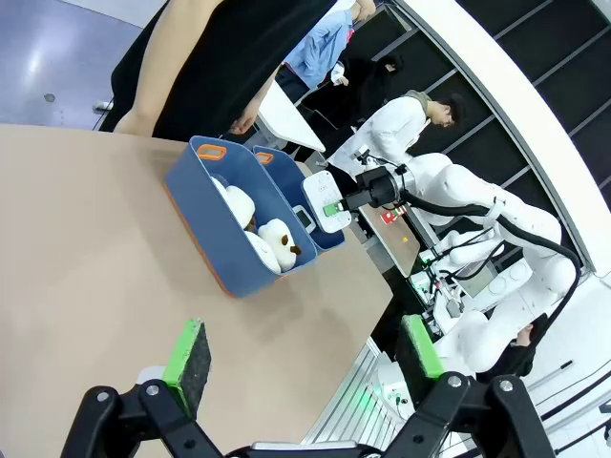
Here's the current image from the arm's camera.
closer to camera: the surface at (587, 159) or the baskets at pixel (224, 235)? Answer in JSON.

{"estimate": "baskets at pixel (224, 235)"}

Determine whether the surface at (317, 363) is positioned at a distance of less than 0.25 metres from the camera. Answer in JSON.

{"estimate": false}

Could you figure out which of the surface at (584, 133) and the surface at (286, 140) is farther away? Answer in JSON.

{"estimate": "surface at (584, 133)"}

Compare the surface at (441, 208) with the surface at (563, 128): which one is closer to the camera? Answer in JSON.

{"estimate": "surface at (441, 208)"}

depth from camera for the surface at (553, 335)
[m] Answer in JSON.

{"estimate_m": 2.99}

